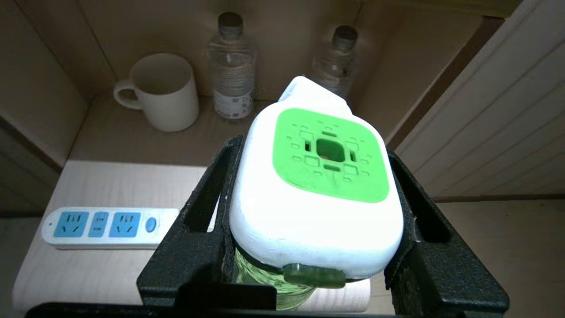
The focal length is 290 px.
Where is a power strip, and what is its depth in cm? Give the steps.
Position in the image: (81, 228)
Edges: (110, 207), (110, 248)
Apparent size = 248 - 207 = 41 px
Real size ≈ 5.5 cm
Depth = focal length × real size / apparent size = 290 × 5.5 / 41 = 38.9 cm
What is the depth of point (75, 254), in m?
0.382
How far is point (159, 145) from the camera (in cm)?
48.8
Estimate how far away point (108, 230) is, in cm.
37.6
